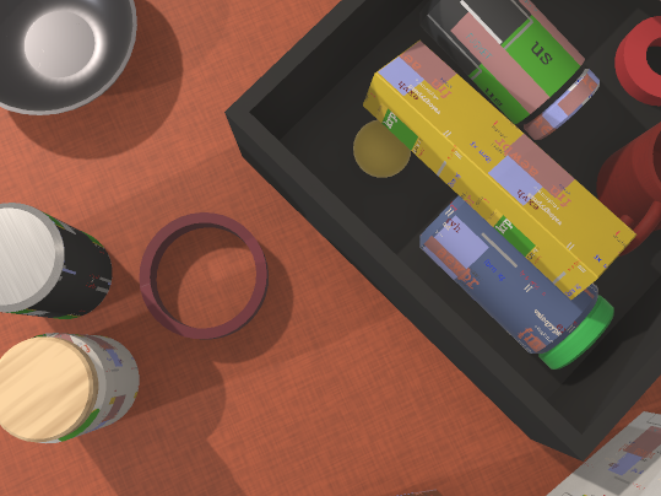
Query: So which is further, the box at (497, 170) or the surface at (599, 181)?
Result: Of the box at (497, 170) and the surface at (599, 181), the one with the larger depth is the surface at (599, 181).
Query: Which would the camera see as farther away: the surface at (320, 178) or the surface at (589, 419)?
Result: As for the surface at (320, 178) and the surface at (589, 419), the farther away is the surface at (320, 178).
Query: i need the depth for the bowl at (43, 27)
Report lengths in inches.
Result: Seen from the camera, the bowl at (43, 27) lies at a depth of 24.5 inches.
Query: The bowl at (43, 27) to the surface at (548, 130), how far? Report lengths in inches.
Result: Going straight from the bowl at (43, 27) to the surface at (548, 130) covers 15.3 inches.
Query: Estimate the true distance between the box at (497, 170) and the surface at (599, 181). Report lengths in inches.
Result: The real-world distance between the box at (497, 170) and the surface at (599, 181) is approximately 5.4 inches.
